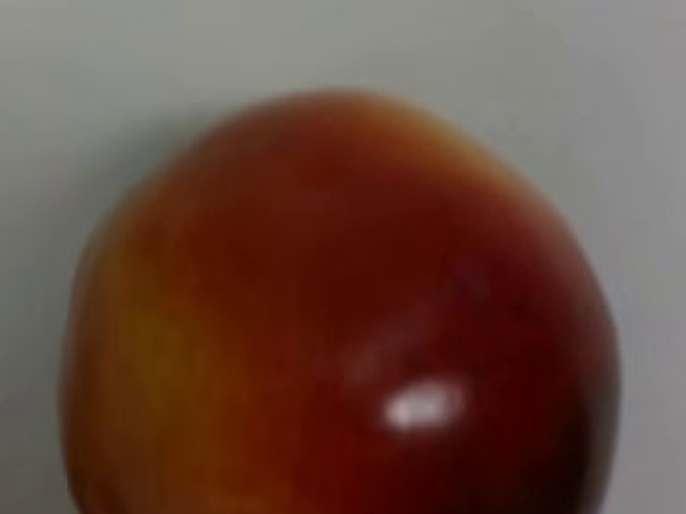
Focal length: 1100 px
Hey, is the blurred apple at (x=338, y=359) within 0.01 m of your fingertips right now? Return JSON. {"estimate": false}
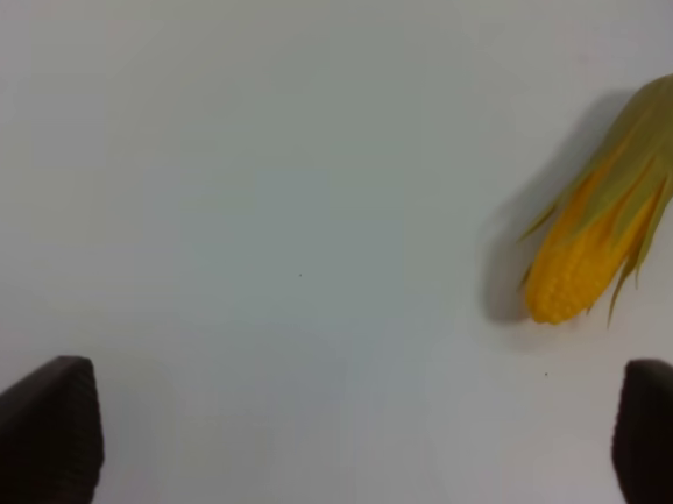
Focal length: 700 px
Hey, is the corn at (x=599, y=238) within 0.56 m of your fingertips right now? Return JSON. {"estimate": true}
